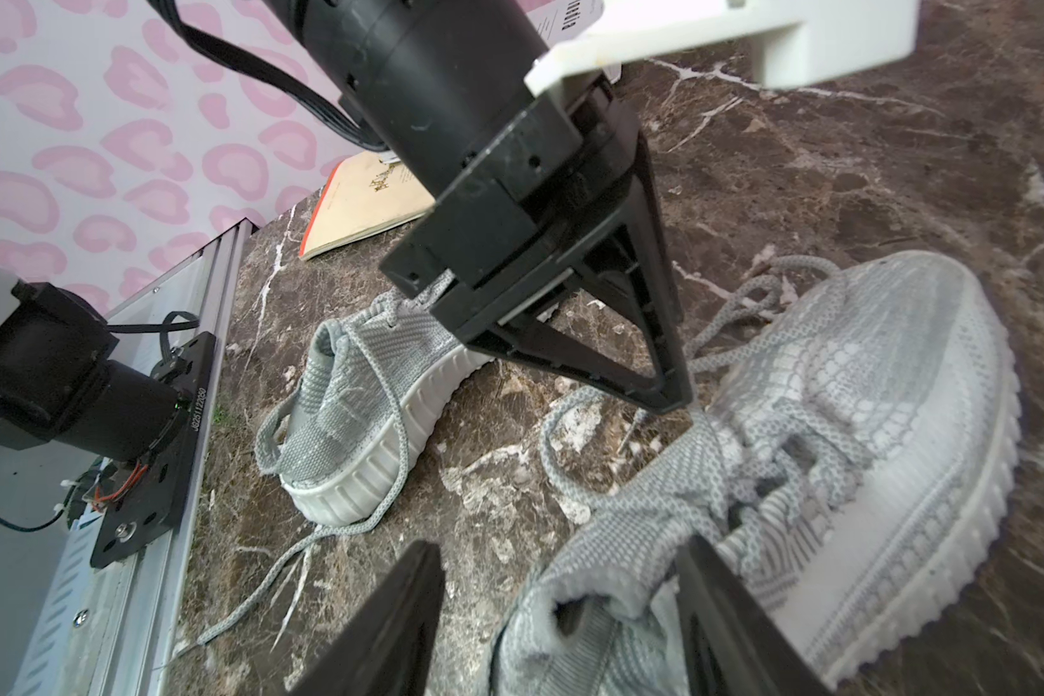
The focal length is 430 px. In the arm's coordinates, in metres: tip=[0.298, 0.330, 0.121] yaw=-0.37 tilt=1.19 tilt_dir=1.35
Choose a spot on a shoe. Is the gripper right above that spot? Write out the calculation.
Shoe: pixel (388, 365)
Going straight down, the gripper lands at: (646, 629)
Offset right in the image ~ -0.118 m
Offset up in the image ~ 0.113 m
Image right, in the arm's axes = (cos(yaw), sin(yaw)) = (cos(-0.37), sin(-0.37)) = (0.932, -0.362)
Image up, in the arm's axes = (-sin(yaw), cos(yaw)) = (0.362, 0.932)
Move = offset right * image right + offset up * image up = -0.118 * (0.932, -0.362) + 0.113 * (0.362, 0.932) = (-0.069, 0.148) m
Target = tip + move = (0.298, 0.330) + (-0.069, 0.148) = (0.229, 0.478) m
Length of the move = sqrt((-0.069)**2 + 0.148**2) = 0.163 m
Lined up (within 0.02 m)? 0.163 >= 0.02, so no
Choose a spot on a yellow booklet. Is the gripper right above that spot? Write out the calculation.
Yellow booklet: pixel (376, 196)
Going straight down, the gripper lands at: (646, 629)
Offset right in the image ~ -0.235 m
Offset up in the image ~ 0.363 m
Image right, in the arm's axes = (cos(yaw), sin(yaw)) = (cos(-0.37), sin(-0.37)) = (0.932, -0.362)
Image up, in the arm's axes = (-sin(yaw), cos(yaw)) = (0.362, 0.932)
Move = offset right * image right + offset up * image up = -0.235 * (0.932, -0.362) + 0.363 * (0.362, 0.932) = (-0.088, 0.423) m
Target = tip + move = (0.298, 0.330) + (-0.088, 0.423) = (0.210, 0.753) m
Length of the move = sqrt((-0.088)**2 + 0.423**2) = 0.432 m
Lined up (within 0.02 m)? 0.432 >= 0.02, so no
